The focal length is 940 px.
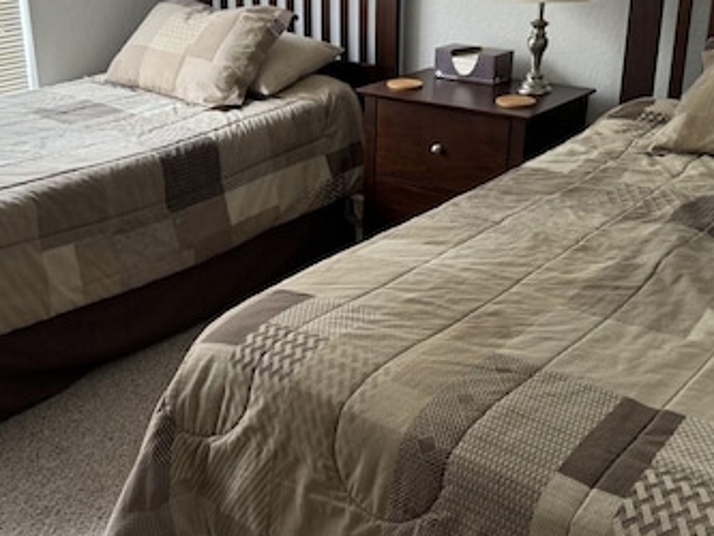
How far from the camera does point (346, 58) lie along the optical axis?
3411 mm

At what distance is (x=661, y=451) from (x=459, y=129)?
5.65ft

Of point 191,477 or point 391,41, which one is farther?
point 391,41

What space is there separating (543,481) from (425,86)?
2.02 meters

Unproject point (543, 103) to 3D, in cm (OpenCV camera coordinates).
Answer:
(54, -48, 272)

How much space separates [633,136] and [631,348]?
1.18 meters

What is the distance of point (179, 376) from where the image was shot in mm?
1427

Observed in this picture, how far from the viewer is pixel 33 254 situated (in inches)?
90.3

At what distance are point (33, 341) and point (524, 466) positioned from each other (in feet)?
5.31

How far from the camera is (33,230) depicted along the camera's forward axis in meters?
2.29

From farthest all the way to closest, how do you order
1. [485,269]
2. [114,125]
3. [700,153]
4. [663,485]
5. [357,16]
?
[357,16] → [114,125] → [700,153] → [485,269] → [663,485]

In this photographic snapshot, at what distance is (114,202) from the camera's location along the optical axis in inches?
97.6

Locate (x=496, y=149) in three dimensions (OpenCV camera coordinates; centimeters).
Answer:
(39, -34, 268)

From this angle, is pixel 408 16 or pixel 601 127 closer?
pixel 601 127

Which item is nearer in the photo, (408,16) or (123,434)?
(123,434)

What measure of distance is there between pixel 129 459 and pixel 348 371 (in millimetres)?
1131

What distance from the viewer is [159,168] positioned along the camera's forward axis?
2.59 meters

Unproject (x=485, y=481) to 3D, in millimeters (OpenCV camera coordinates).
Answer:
(148, 247, 1117)

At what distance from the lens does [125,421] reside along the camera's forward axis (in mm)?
2377

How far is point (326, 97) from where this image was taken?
3.11 meters

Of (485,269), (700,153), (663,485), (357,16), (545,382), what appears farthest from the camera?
(357,16)

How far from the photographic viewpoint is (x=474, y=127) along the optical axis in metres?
2.70

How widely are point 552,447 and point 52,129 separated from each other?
213 centimetres
